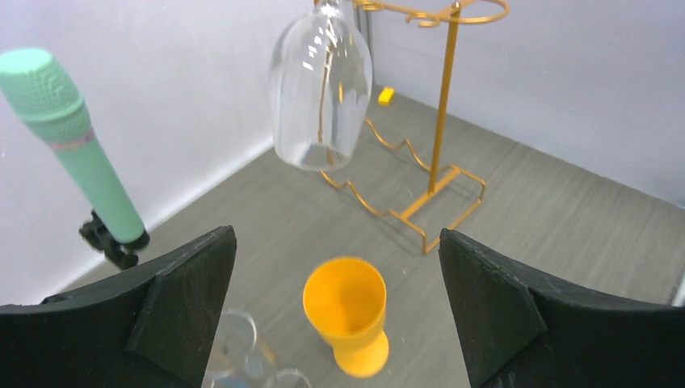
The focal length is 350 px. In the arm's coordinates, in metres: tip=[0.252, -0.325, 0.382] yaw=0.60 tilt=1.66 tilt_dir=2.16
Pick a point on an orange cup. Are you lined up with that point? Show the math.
Orange cup: at (346, 294)
Where the gripper would land if it went straight down: below the picture
Error right in the picture ≈ -0.023 m
Error up in the picture ≈ 0.114 m
Picture right, in the arm's axes = (cos(yaw), sin(yaw)) = (cos(0.60), sin(0.60)) = (0.825, 0.565)
Picture up, in the arm's axes = (-sin(yaw), cos(yaw)) = (-0.565, 0.825)
Move = error right * picture right + error up * picture up = -0.023 * (0.825, 0.565) + 0.114 * (-0.565, 0.825) = (-0.083, 0.081) m
Target = tip + move = (0.252, -0.325) + (-0.083, 0.081) = (0.169, -0.244) m
Distance to move = sqrt((-0.083)^2 + 0.081^2) = 0.116 m
Lined up (within 0.02 m)? 0.116 >= 0.02, so no
